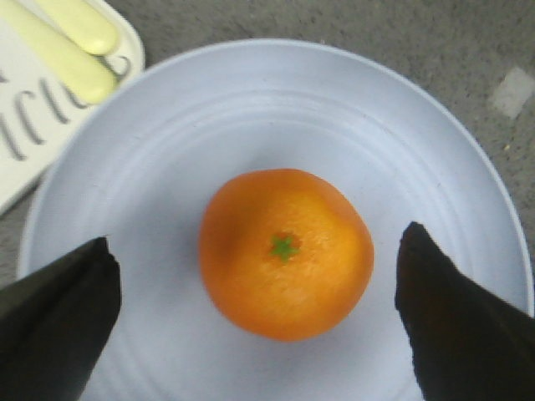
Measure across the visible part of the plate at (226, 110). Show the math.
Physical size ≈ 22.0 cm
Edge pixels: (28, 220), (517, 220)
Size in the image = 517 − 28 = 489 px
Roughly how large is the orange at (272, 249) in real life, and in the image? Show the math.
Physical size ≈ 7.1 cm
Edge pixels: (201, 226), (368, 281)
Size in the image = √((368 − 201)² + (281 − 226)²) = 176 px
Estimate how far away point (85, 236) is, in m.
0.195
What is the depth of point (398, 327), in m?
0.202
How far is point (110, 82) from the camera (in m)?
0.223
